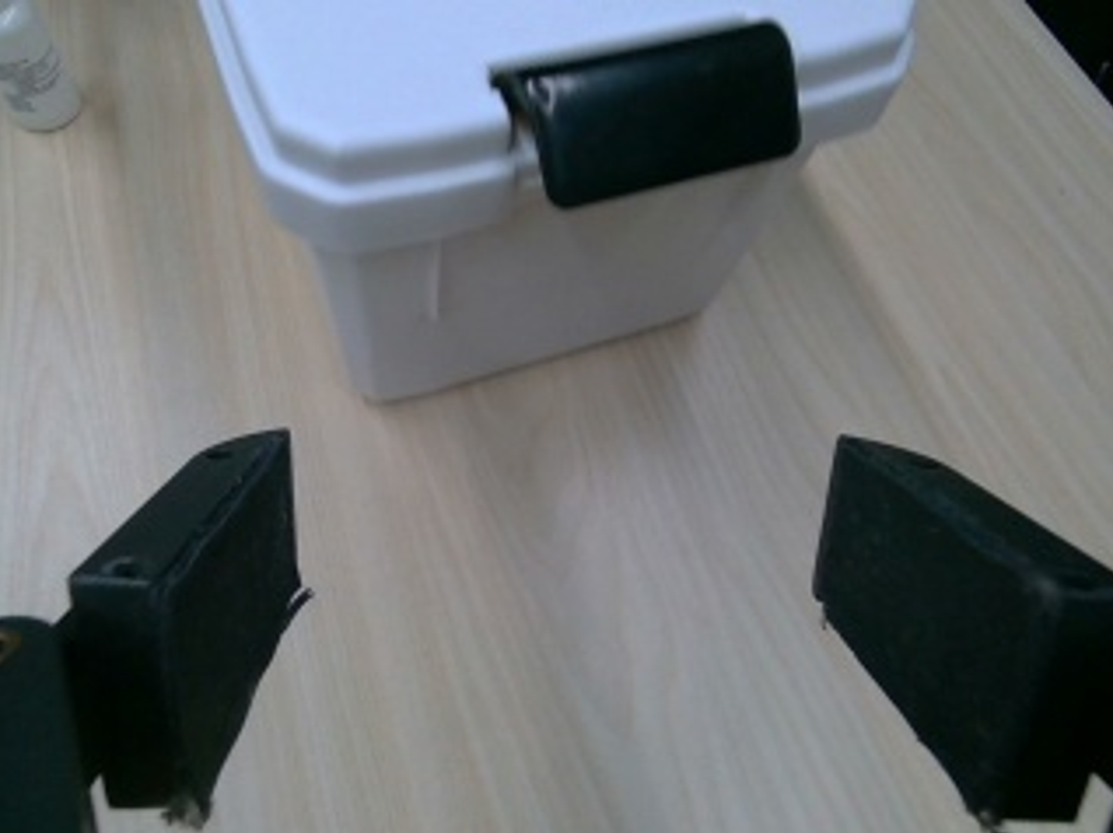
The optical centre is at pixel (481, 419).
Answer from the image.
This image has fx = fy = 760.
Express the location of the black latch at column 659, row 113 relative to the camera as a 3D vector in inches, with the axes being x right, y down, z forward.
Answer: 1.5, -2.6, 6.6
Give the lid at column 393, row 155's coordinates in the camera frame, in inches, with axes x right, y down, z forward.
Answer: -0.8, -2.2, 6.5
